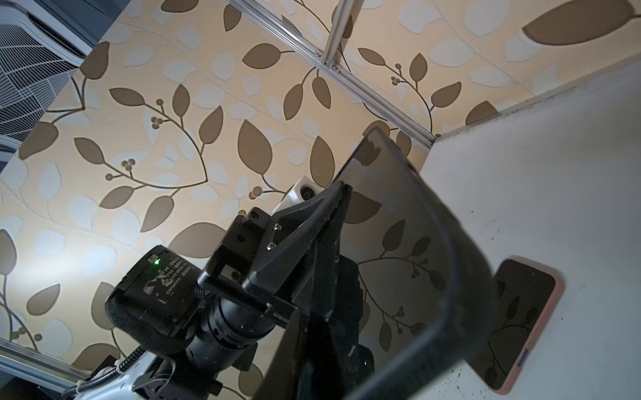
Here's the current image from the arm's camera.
1. Tell me how far into the scene the spot at pixel column 500, row 275 sits, measured from the camera. Tell me briefly.
Maybe 32.3 cm.
2. Find the distance between the spot at pixel column 150, row 87 and the spot at pixel column 482, row 225. Answer in a sentence.
That's roughly 86.2 cm.
3. closer one? the spot at pixel column 482, row 225 / the spot at pixel column 579, row 254
Answer in a sentence.
Pretty sure it's the spot at pixel column 579, row 254.
4. Quick one: depth of the spot at pixel column 148, row 66? Tell me briefly.
Around 61.8 cm.
